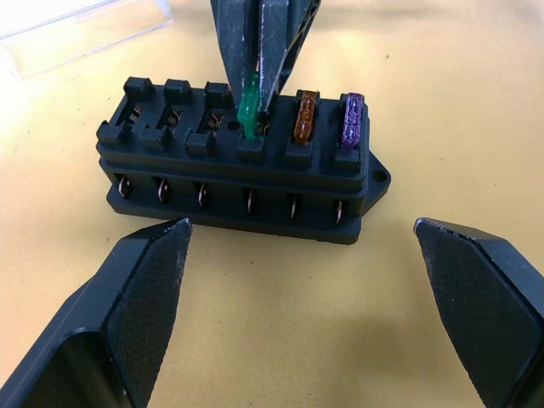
[request] In terms of depth, which comes first from the camera: the spot at pixel x=34, y=135 or the fuse box at x=242, y=178?
[reply] fuse box at x=242, y=178
[request] How far is the spot at pixel x=444, y=257 from where the picture was taken (centimeters)? Digits only.
[reply] 8.6
[request] the depth at the spot at pixel x=482, y=213 (centimeters)? Digits only.
[reply] 11.8
[request] Measure the straight-line distance from the fuse box at x=242, y=178 to the spot at pixel x=359, y=181. Use centimeters. Digits only.
[reply] 3.6
[request] In the actual world, the spot at pixel x=482, y=213 is how far from the spot at pixel x=358, y=152 (centimeters)? Digits only.
[reply] 5.6
[request] Distance of the spot at pixel x=290, y=135 from the lens (centimeters)? Digits only.
[reply] 10.4
[request] What distance separates the spot at pixel x=58, y=268 from the camera (centimeters)? Digits only.
[reply] 11.7
